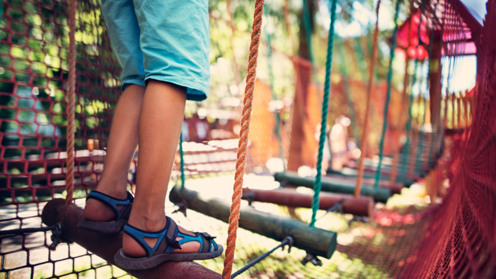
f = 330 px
The range from the camera to the blue sandal at pixel (166, 247) is 23.5 inches.
The camera sees the wooden log at pixel (262, 223) at a depth of 35.1 inches.
Between the spot at (132, 126) and the sandal sole at pixel (161, 258), the one lying at greater depth is the spot at (132, 126).
The spot at (184, 36) appears at a camera distance of 23.7 inches.
